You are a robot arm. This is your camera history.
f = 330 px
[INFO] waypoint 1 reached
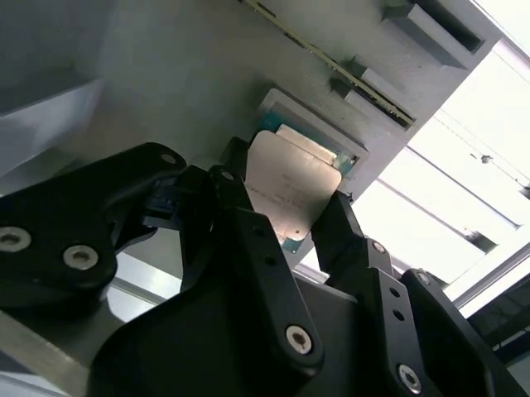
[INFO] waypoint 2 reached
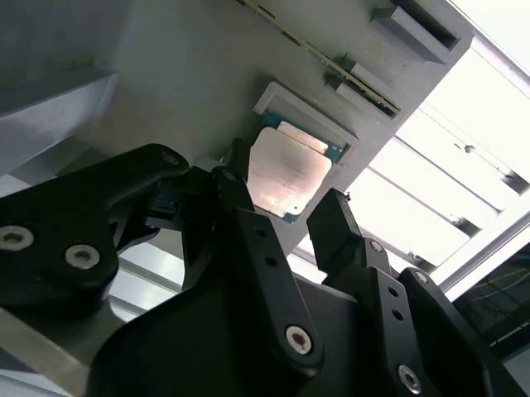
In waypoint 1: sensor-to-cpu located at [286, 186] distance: 14.2 cm
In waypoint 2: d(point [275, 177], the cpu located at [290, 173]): 0.8 cm
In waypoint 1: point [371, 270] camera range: 10.2 cm
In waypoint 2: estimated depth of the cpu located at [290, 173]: 17.8 cm
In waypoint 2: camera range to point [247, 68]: 16.6 cm
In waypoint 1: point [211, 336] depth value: 6.5 cm
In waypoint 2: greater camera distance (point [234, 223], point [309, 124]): Point [309, 124]
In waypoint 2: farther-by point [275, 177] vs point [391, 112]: 2.5 cm
